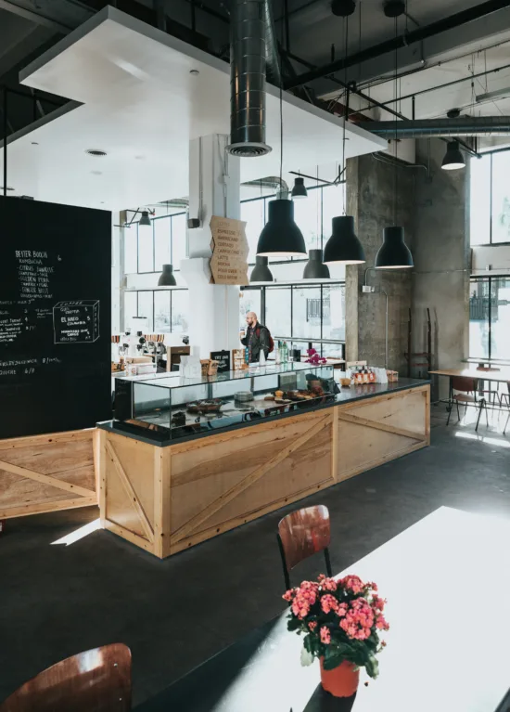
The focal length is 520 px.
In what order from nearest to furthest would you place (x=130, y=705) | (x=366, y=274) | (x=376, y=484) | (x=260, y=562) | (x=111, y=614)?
(x=130, y=705), (x=111, y=614), (x=260, y=562), (x=376, y=484), (x=366, y=274)

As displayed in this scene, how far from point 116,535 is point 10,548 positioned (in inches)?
32.7

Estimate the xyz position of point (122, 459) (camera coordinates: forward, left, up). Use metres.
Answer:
(4.37, 1.10, -0.86)

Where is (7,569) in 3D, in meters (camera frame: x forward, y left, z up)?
(3.90, 1.84, -1.59)

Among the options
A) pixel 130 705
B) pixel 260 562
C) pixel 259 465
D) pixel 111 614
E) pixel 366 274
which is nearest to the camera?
pixel 130 705

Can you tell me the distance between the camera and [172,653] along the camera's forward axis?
2934mm

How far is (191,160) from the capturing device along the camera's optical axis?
6.63 metres

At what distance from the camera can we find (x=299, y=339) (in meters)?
13.3

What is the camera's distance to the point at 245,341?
25.4ft

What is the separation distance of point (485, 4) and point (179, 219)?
44.4 ft

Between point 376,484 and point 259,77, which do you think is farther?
point 376,484

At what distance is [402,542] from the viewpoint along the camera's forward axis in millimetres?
2539

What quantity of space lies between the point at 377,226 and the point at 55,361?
7884 millimetres

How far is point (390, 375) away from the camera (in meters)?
7.18

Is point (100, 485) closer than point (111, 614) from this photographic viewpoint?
No

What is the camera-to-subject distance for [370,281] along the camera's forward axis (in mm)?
10648

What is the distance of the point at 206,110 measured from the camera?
18.0ft

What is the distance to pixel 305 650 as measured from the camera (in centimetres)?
148

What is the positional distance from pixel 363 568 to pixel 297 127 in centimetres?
514

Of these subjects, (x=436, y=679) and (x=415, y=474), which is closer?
(x=436, y=679)

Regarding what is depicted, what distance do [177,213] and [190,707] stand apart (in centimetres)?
1699

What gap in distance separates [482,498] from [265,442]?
7.90 ft

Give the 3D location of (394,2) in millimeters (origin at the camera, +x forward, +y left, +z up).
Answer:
(5555, -1479, 3744)
